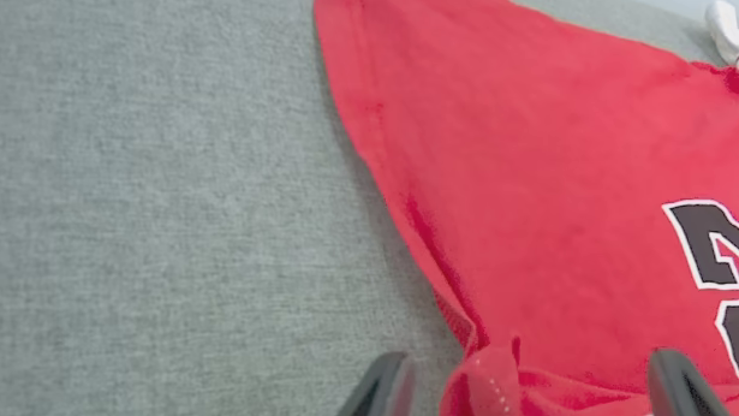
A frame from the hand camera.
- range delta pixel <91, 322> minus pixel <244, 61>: -6.2 centimeters
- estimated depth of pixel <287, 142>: 20.1 centimeters
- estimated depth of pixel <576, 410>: 14.6 centimeters
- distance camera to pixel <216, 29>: 22.3 centimeters
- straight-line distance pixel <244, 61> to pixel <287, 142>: 3.5 centimeters
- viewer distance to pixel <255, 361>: 15.8 centimeters
